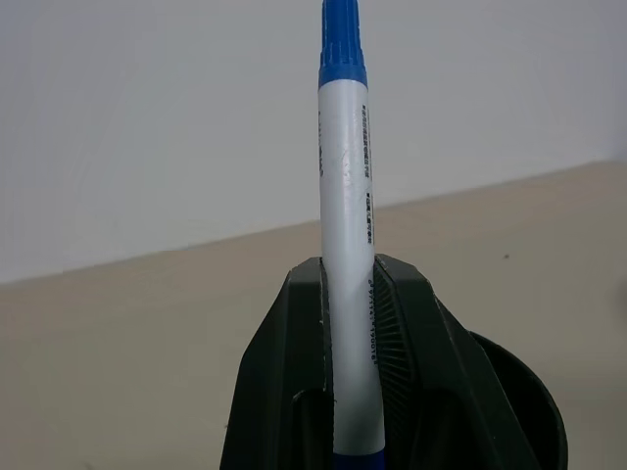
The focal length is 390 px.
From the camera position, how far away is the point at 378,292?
8.3 cm

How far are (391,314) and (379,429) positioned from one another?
0.092 feet

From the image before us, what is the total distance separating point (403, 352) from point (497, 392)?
1.5cm

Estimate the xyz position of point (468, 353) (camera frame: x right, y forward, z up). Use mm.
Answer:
(25, 62, -19)

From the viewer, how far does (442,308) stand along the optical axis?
0.228 ft

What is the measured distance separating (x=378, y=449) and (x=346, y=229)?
0.158 ft

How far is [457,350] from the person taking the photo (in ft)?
0.204

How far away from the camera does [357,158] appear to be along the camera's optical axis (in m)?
0.095

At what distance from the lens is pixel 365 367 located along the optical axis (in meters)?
0.083

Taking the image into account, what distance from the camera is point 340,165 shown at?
0.095m

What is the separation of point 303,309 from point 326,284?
0.059 ft

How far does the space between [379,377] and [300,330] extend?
23 mm

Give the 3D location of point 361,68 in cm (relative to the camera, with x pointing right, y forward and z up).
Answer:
(1.3, 10.0, 4.3)

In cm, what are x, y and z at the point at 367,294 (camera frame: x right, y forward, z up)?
(1.2, 8.7, -1.3)

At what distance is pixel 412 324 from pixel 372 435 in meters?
0.031

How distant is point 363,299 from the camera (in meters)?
0.087

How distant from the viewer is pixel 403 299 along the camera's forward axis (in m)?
0.070

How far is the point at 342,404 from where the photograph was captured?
0.266 ft
